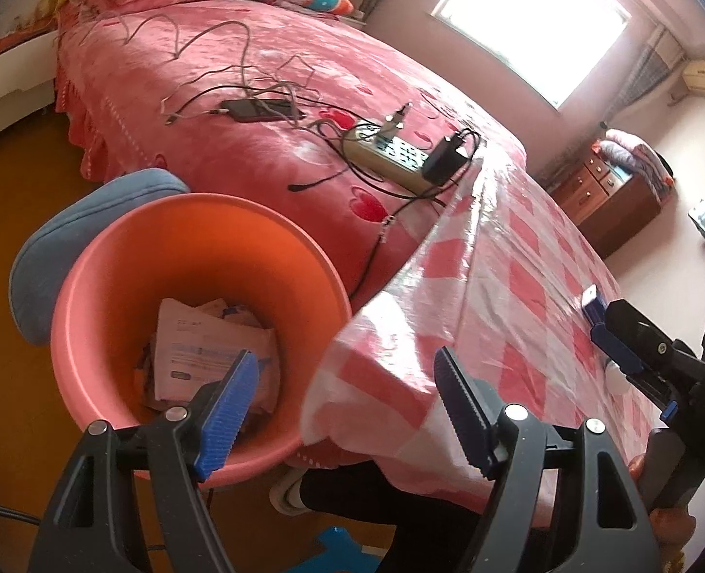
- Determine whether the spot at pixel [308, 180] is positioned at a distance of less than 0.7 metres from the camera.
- Yep
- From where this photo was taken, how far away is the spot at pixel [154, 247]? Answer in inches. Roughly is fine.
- The camera is separated from the spot at pixel [154, 247] by 8 inches.
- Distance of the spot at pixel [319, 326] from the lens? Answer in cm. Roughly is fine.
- Relative to the camera, the spot at pixel [319, 326] sits at a depth of 25 centimetres.
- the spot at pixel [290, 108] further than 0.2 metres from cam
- Yep
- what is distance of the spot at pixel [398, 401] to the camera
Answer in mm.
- In this image, the depth of the spot at pixel [398, 401] is roughly 129 millimetres.
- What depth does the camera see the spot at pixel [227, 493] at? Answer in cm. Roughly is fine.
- In camera coordinates, the spot at pixel [227, 493] has a depth of 48 centimetres.
